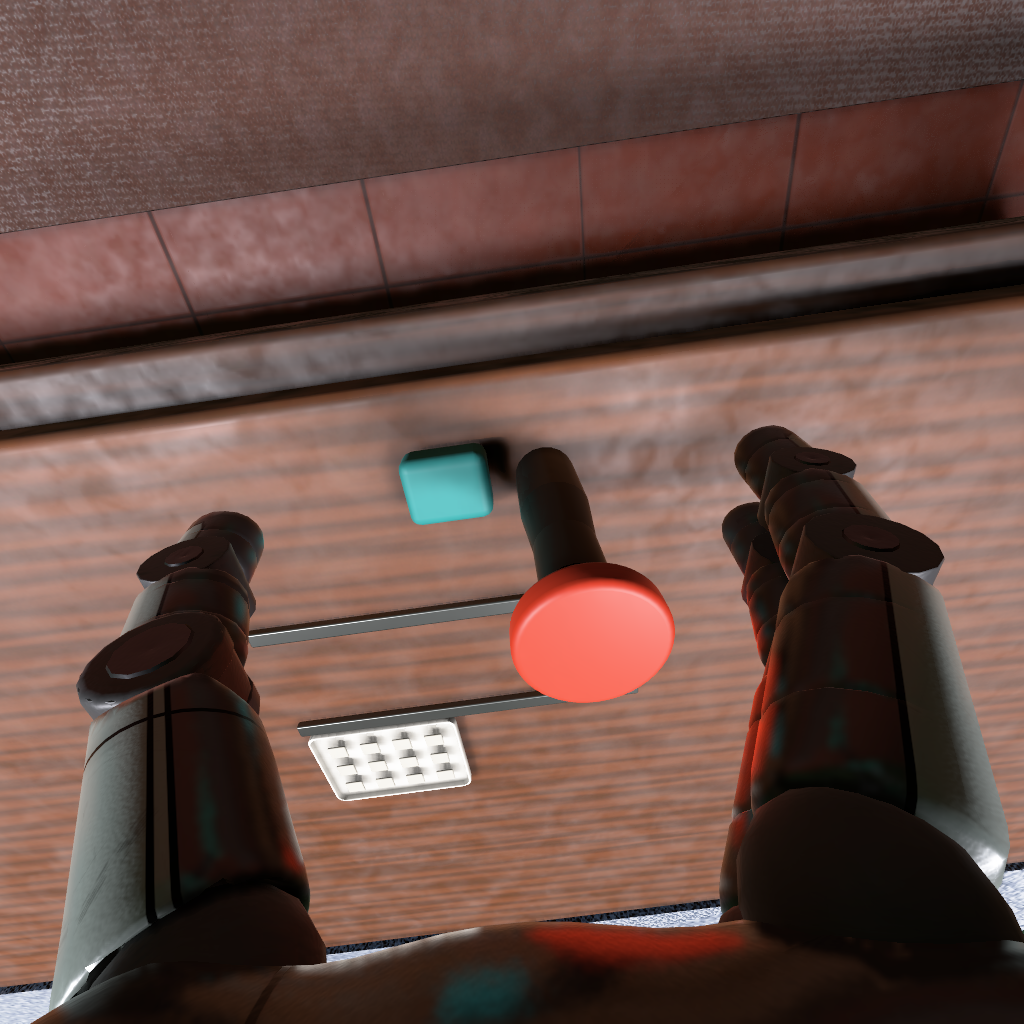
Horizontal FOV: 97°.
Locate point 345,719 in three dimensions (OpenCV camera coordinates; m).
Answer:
(-0.165, 0.205, 0.447)

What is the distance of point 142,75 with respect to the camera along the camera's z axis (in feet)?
2.73

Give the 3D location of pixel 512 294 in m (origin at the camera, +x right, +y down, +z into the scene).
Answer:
(0.000, -0.165, 0.342)

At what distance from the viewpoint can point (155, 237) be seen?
3.148 feet

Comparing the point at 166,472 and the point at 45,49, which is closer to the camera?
the point at 166,472

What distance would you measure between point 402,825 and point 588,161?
1.21 metres

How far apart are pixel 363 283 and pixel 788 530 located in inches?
44.84

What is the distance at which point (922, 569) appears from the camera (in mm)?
63

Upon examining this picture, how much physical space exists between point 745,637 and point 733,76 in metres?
1.08

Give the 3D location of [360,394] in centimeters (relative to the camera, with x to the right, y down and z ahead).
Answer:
(-10.2, -7.9, 30.6)

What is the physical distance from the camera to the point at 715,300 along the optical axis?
33.3 cm

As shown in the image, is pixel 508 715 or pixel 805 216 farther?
pixel 805 216

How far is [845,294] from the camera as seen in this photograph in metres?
0.34

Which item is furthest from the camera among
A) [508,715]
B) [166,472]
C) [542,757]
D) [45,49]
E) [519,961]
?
[45,49]

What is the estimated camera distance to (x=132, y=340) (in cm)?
105.2

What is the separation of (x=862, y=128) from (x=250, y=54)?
1.21m

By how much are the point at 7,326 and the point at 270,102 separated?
0.79 metres

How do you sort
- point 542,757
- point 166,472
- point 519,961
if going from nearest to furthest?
point 519,961
point 166,472
point 542,757

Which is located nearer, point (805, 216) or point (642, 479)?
point (642, 479)

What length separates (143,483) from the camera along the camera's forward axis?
1.066ft

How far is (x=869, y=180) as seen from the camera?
0.98 meters

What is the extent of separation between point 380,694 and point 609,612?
13.50 inches

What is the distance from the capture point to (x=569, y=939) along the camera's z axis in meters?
0.03
